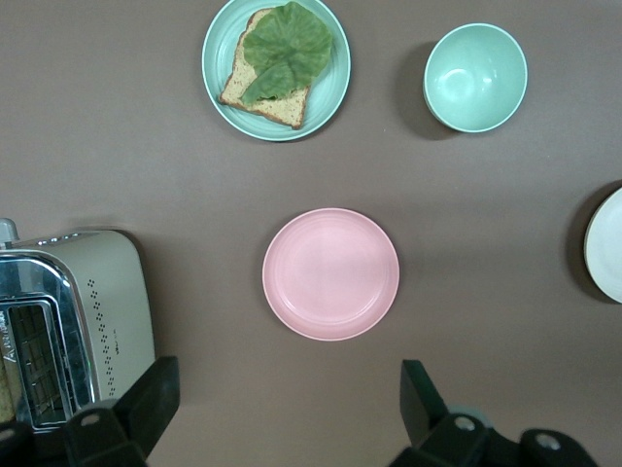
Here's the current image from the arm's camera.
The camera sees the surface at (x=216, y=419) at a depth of 599 mm.
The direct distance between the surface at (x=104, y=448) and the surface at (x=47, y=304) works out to 364 mm.
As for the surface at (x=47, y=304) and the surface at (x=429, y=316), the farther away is the surface at (x=429, y=316).
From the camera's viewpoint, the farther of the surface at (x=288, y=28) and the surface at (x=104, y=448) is the surface at (x=288, y=28).
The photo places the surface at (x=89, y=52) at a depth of 512 mm.
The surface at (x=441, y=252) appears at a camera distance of 567 mm.
